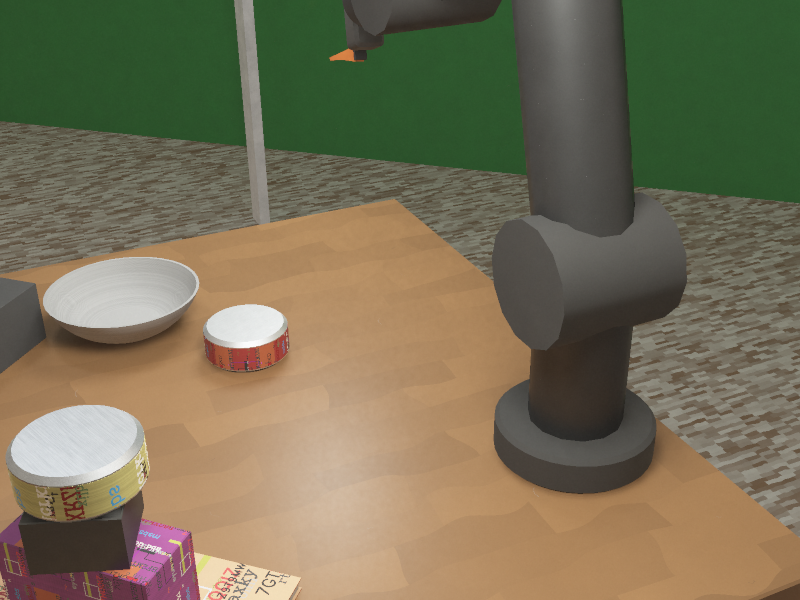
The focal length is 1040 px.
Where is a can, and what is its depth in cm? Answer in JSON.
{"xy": [246, 338], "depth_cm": 101.7}
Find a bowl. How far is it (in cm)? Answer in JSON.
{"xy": [122, 298], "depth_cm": 115.0}
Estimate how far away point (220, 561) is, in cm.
77.6
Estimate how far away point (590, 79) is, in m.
0.752
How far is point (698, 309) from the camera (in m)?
3.066
